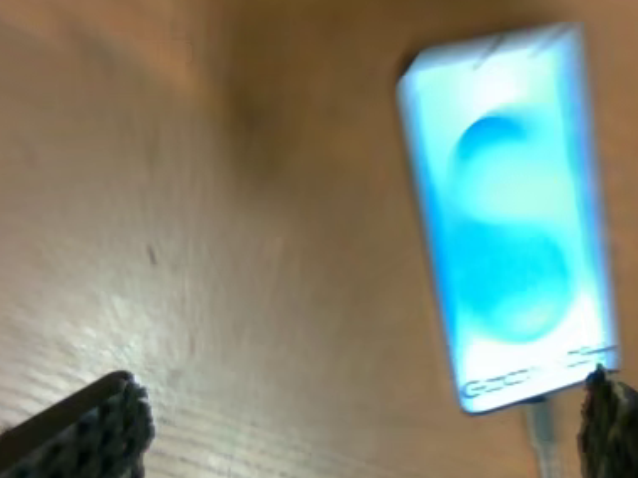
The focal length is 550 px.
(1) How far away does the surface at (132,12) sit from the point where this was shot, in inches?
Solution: Approximately 8.2 inches.
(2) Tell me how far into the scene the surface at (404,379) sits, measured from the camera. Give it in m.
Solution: 0.244 meters or so.
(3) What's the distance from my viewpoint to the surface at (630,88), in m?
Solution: Looks like 0.239 meters.
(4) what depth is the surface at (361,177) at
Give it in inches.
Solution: Around 9.0 inches.
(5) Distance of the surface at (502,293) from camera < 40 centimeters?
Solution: Yes.
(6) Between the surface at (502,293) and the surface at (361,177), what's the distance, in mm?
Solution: I'd say 82 millimeters.
